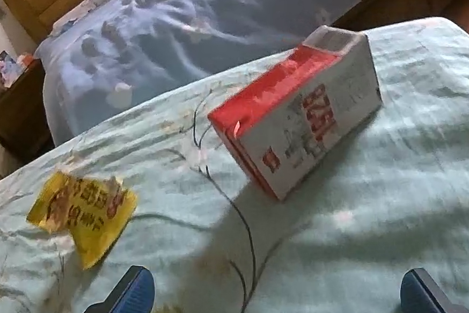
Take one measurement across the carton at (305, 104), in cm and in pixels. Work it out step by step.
Real size ≈ 5.1 cm
Opposite edges: (275, 65), (336, 145)
Size in pixels = √((336 − 275)² + (145 − 65)²) = 101 px
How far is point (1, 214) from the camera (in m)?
0.346
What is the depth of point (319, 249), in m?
0.140
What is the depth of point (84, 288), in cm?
18.8
